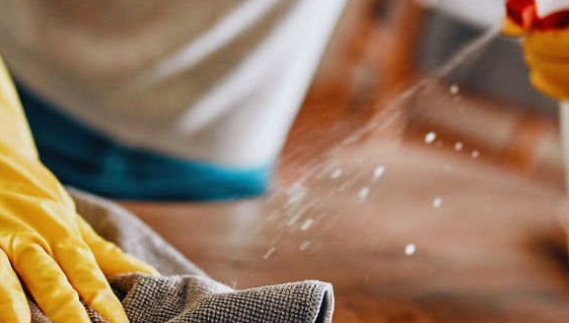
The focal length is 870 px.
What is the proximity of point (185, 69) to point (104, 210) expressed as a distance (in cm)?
37

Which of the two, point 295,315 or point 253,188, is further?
point 253,188

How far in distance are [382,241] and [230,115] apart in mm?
256

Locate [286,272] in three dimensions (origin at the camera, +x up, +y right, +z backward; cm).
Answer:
(-9, 0, -75)

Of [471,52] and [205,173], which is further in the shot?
[205,173]

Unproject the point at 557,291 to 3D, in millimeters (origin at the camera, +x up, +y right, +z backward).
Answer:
(-148, 315, -1037)

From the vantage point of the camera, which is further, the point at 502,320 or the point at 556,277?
the point at 556,277

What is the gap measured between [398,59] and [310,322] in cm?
286

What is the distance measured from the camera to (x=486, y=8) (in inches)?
134

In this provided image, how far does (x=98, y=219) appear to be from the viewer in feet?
2.25

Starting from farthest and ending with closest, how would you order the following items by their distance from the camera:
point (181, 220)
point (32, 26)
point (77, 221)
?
point (32, 26) > point (181, 220) > point (77, 221)

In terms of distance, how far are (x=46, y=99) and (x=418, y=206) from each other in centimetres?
50

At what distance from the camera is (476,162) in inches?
62.2

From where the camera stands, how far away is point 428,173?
4.46 feet

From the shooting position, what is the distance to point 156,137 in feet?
3.36

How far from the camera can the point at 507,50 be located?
3113 millimetres

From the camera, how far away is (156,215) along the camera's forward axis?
81 centimetres

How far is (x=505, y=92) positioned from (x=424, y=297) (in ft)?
7.82

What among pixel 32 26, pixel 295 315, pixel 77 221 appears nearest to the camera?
pixel 295 315

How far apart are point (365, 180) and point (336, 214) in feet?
0.66

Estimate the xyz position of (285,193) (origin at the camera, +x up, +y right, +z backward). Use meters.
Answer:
(-0.04, 0.00, -0.99)

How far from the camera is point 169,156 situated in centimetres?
104

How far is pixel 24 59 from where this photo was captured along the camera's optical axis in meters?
0.98
